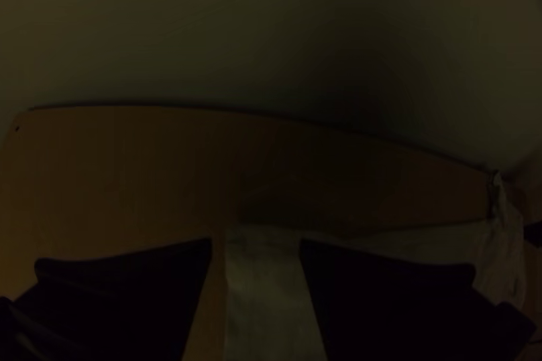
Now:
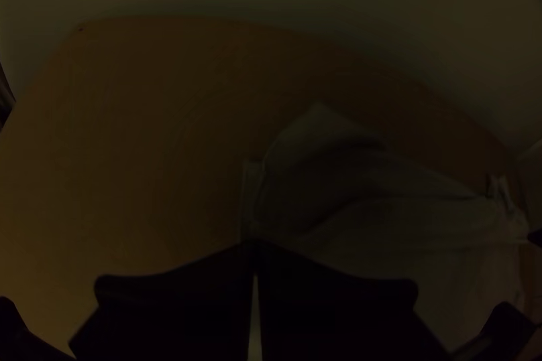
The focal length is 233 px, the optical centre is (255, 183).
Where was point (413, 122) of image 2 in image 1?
[436, 237]
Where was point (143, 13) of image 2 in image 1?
[85, 93]
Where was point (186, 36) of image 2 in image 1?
[133, 152]
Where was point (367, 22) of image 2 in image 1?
[395, 88]
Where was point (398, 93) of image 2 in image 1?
[424, 192]
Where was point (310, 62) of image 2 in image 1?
[315, 183]
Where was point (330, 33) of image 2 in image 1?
[342, 104]
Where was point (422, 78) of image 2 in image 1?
[448, 141]
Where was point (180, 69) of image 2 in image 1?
[128, 236]
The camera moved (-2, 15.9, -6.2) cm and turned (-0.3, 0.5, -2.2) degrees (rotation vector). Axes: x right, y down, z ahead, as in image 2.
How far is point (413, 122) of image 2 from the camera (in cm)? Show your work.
In image 1: (436, 237)
Lens distortion: too large to triangulate
Estimated depth ≈ 26.8 cm
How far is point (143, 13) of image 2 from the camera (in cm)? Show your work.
In image 1: (85, 93)
Lens distortion: too large to triangulate
Estimated depth ≈ 26.5 cm
